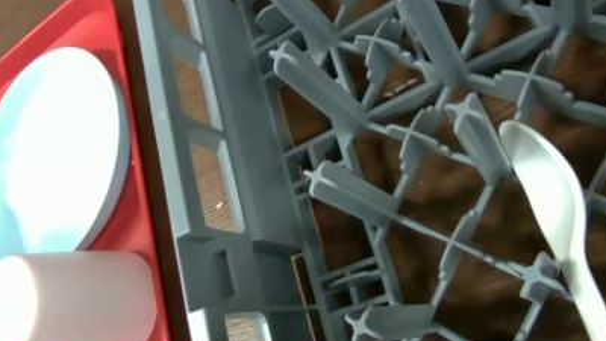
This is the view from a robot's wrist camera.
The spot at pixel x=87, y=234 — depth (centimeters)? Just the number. 33.4
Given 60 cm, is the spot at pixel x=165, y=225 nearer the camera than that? Yes
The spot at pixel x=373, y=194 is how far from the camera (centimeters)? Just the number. 21.1
